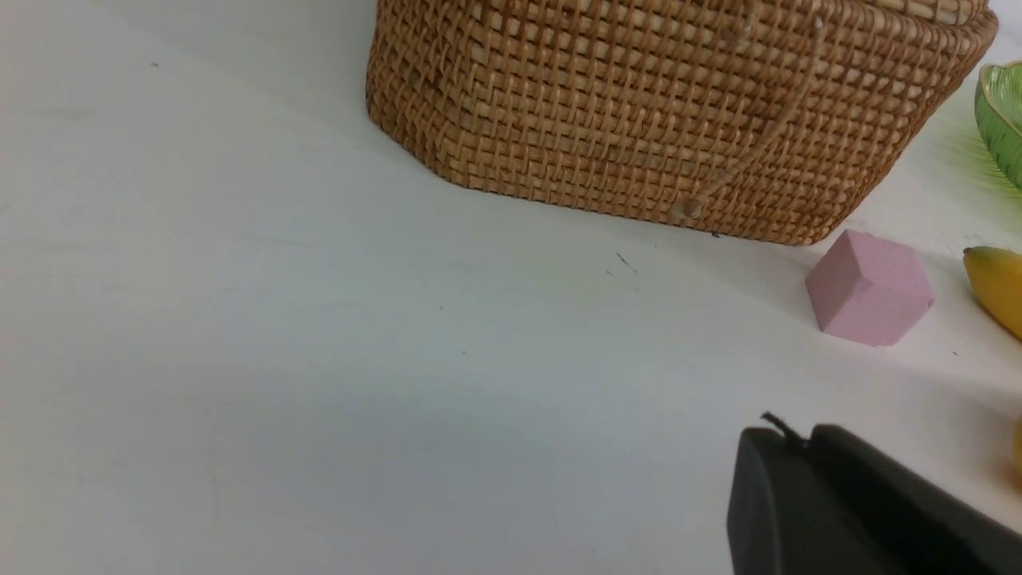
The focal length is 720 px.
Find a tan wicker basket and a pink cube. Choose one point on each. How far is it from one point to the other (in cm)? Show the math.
Tan wicker basket: at (704, 114), depth ≈ 30.3 cm
Pink cube: at (871, 294), depth ≈ 31.0 cm
Gap across the image ≈ 10.5 cm
Depth gap = 31.0 - 30.3 = 0.7 cm
Distance = √(gap across the image² + depth gap²) = √(10.5² + 0.7²) = 10.5 cm
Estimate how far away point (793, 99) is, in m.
0.295
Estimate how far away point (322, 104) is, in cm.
33.9
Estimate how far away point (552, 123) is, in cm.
30.2
